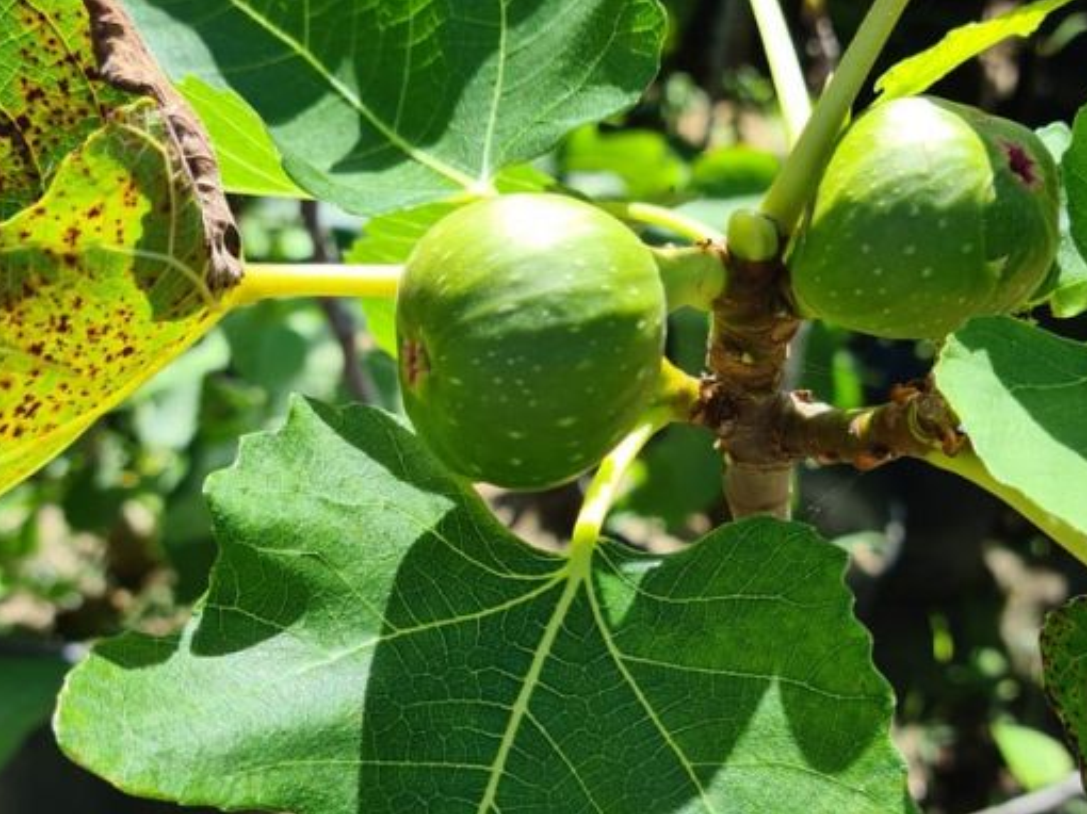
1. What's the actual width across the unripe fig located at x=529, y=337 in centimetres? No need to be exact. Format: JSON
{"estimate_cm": 4}
